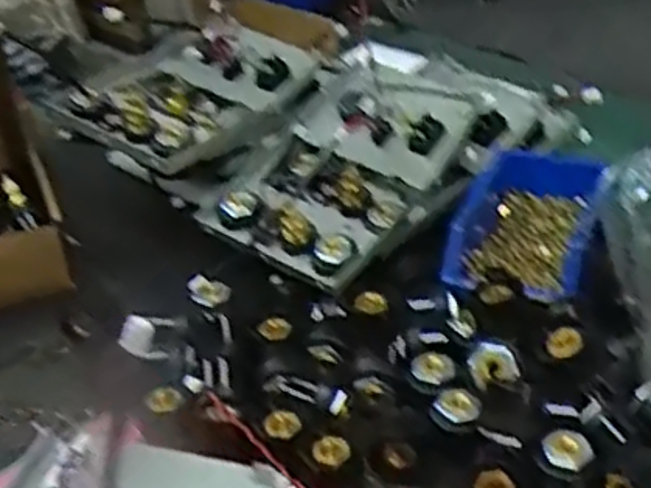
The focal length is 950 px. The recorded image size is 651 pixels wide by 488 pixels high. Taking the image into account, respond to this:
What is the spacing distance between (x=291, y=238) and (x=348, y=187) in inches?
3.26

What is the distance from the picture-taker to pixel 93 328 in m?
0.722

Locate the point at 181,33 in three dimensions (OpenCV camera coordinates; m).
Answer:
(-0.142, -0.207, 0.963)

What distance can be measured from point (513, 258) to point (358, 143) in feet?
0.611

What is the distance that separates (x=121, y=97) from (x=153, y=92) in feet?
0.140

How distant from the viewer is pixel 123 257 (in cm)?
97.3

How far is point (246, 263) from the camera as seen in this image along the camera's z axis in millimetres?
792

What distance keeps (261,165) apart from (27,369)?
28.0 cm

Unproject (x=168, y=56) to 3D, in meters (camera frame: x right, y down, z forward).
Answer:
(-0.155, -0.185, 0.970)

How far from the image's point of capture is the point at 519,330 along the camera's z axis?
24.82 inches

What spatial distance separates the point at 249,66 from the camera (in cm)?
96.7

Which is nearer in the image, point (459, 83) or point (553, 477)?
point (553, 477)

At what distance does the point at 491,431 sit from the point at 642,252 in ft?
0.494

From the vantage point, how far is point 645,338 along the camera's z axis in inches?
23.74

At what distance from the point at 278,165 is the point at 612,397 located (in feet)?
1.309

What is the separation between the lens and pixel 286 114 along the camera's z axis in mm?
948

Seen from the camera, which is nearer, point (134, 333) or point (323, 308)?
point (134, 333)

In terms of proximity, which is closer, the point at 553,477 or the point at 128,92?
the point at 553,477

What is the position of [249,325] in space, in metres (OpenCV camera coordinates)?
(-0.053, 0.058, 0.668)

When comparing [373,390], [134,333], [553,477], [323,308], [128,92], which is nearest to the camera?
[134,333]

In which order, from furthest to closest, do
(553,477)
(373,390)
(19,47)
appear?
(19,47)
(373,390)
(553,477)

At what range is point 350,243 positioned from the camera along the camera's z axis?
764mm

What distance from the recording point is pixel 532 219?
0.786m
